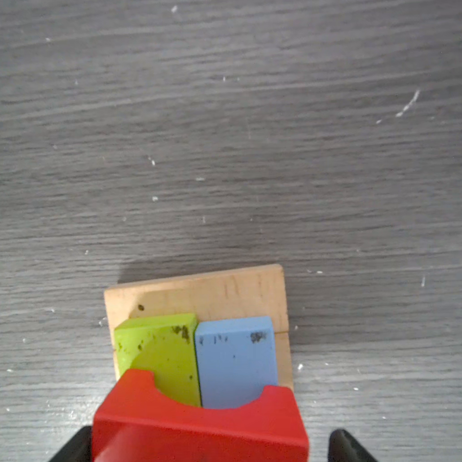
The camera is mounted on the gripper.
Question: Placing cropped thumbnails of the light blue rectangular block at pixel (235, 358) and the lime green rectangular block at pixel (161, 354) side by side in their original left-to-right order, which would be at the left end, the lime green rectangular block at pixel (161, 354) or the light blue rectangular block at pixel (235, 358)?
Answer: The lime green rectangular block.

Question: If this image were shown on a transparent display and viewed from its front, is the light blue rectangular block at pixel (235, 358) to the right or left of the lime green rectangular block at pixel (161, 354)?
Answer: Right.

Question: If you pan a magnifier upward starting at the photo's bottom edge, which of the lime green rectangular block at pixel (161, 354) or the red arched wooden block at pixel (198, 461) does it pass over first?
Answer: The red arched wooden block.

